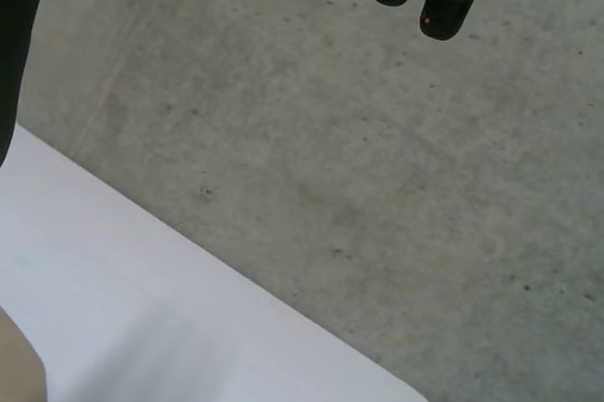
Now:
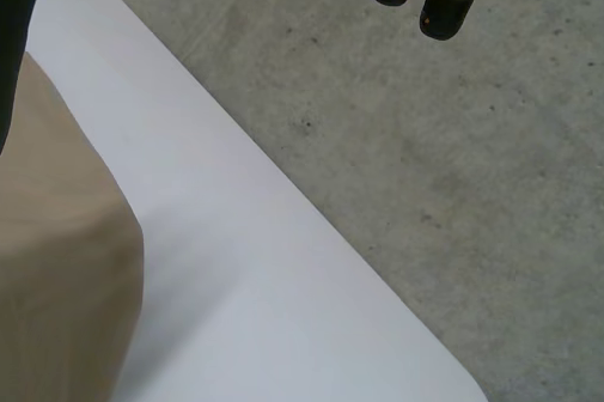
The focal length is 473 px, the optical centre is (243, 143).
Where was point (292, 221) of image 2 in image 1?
[212, 291]
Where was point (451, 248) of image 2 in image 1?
[365, 274]
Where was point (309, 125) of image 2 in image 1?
[208, 192]
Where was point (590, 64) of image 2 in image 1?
[431, 85]
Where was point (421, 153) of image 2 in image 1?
[316, 194]
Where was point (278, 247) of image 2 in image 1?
[201, 323]
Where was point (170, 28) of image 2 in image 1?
[52, 127]
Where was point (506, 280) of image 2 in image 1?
[419, 291]
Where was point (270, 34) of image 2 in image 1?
[152, 114]
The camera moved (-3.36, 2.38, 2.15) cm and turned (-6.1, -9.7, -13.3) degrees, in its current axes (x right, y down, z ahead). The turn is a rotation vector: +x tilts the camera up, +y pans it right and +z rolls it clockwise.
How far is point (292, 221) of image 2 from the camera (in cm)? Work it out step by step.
Match in image 1: (212, 291)
Lens distortion: small
Corrected for the turn = (212, 291) rotated by (6.1, 9.7, 13.3) degrees = (265, 236)
Shift in x = 265 - 292 = -27 px
Pixels from centre = 265 - 243 = 22 px
Depth = (focal length × move right - pixels from centre × move ahead) / shift = (473 × (-3.36) - 22 × 2.15) / (-27) = (-1589.28 - 47.3) / (-27) = -1636.58 / (-27) = 60.6 cm
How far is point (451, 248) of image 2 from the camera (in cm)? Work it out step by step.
Match in image 1: (365, 274)
Lens distortion: small
Corrected for the turn = (365, 274) rotated by (6.1, 9.7, 13.3) degrees = (420, 261)
Shift in x = 420 - 451 = -31 px
Pixels from centre = 420 - 243 = 177 px
Depth = (focal length × move right - pixels from centre × move ahead) / shift = (473 × (-3.36) - 177 × 2.15) / (-31) = (-1589.28 - 380.55) / (-31) = -1969.83 / (-31) = 63.5 cm
